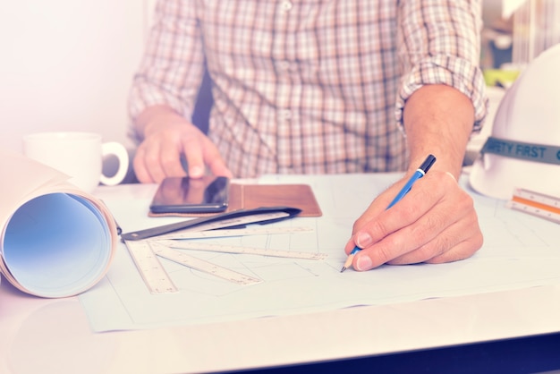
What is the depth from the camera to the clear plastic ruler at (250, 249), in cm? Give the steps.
Opposite edges: (158, 243), (324, 258)
True size parallel to the image plane ≈ 17.1 cm
Size in the image = √((324 − 158)² + (258 − 243)²) = 167 px
Focal length ≈ 610 px
Depth = focal length × true size ÷ size in the image = 610 × 17.1 ÷ 167 = 62.5 cm
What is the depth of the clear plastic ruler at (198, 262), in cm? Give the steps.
Opposite edges: (150, 244), (250, 284)
True size parallel to the image plane ≈ 10.3 cm
Size in the image = √((250 − 150)² + (284 − 244)²) = 108 px
Depth = focal length × true size ÷ size in the image = 610 × 10.3 ÷ 108 = 58.2 cm
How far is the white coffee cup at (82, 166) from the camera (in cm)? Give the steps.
Opposite edges: (23, 136), (124, 178)
True size parallel to the image plane ≈ 15.3 cm
Size in the image = √((124 − 23)² + (178 − 136)²) = 109 px
Depth = focal length × true size ÷ size in the image = 610 × 15.3 ÷ 109 = 85.6 cm
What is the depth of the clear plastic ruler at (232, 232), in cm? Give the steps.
Opposite edges: (158, 236), (312, 228)
True size parallel to the image plane ≈ 17.5 cm
Size in the image = √((312 − 158)² + (236 − 228)²) = 154 px
Depth = focal length × true size ÷ size in the image = 610 × 17.5 ÷ 154 = 69.3 cm
